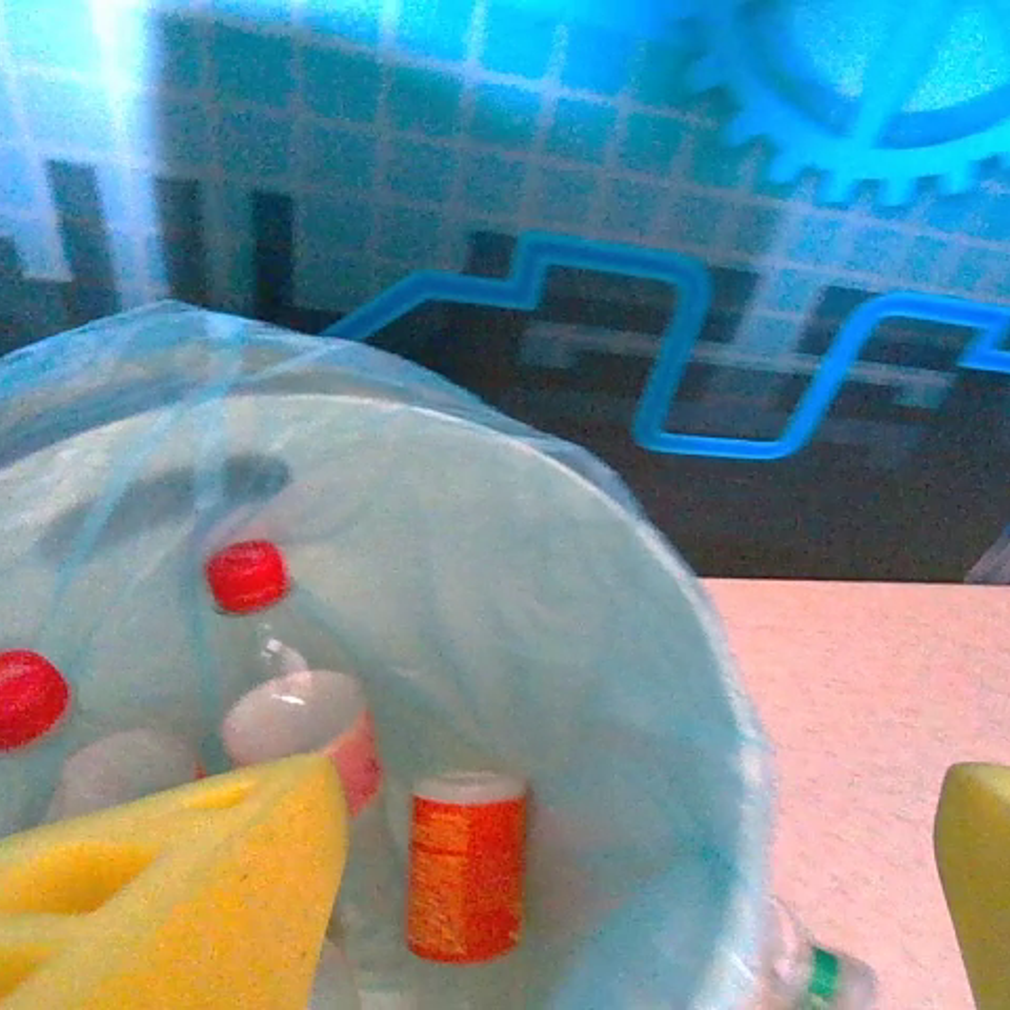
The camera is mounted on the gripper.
**If you cut the photo vertically between the red cap seen at (11, 695) and the orange label seen at (466, 878), would the orange label seen at (466, 878) be on the right-hand piece?
[A] yes
[B] no**
A

**If I exchange the positions of the red cap seen at (11, 695) and the orange label seen at (466, 878), which way does the red cap seen at (11, 695) travel in this photo, left or right?
[A] right
[B] left**
A

